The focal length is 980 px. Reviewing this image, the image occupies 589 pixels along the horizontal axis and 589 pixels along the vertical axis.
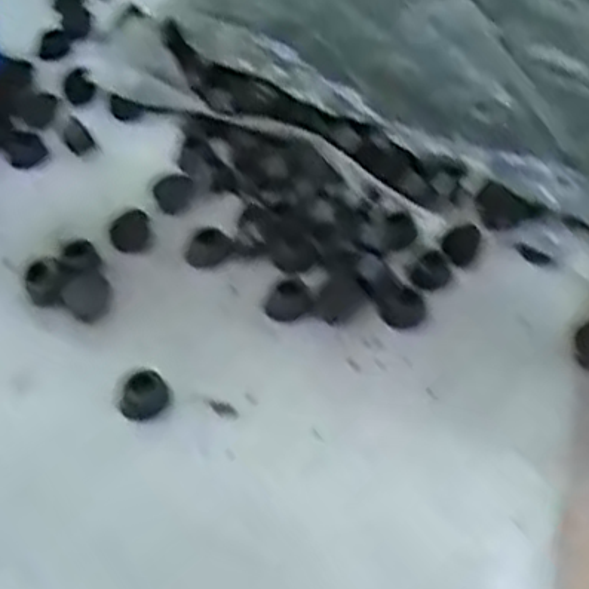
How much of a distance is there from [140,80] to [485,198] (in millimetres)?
221

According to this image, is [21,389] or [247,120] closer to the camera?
[21,389]

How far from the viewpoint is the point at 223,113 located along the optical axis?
1.853 ft

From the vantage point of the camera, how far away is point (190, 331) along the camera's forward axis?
489 mm

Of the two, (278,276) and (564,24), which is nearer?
(278,276)

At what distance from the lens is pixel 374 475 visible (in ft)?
1.45

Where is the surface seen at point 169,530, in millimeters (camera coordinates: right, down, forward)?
(-54, 101, 425)

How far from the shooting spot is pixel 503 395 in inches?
18.48

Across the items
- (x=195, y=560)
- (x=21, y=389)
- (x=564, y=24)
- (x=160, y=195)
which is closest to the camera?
(x=195, y=560)

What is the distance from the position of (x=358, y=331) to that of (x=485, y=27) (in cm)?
20.8

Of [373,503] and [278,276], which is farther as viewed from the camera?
[278,276]

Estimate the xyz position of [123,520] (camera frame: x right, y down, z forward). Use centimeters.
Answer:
(-7.3, 9.7, 42.6)

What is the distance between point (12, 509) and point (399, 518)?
0.547 feet

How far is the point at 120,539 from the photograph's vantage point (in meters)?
0.42

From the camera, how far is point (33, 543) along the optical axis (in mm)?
418

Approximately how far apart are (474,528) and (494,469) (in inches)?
1.22

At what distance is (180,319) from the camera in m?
0.49

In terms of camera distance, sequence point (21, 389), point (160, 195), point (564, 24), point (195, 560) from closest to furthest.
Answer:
point (195, 560)
point (21, 389)
point (160, 195)
point (564, 24)

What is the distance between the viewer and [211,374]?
472 mm

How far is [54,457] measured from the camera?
441 millimetres

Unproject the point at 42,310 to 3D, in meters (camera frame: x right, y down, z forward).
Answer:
(-0.127, 0.008, 0.492)

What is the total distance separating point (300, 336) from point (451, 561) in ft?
0.43

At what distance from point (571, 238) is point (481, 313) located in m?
0.07
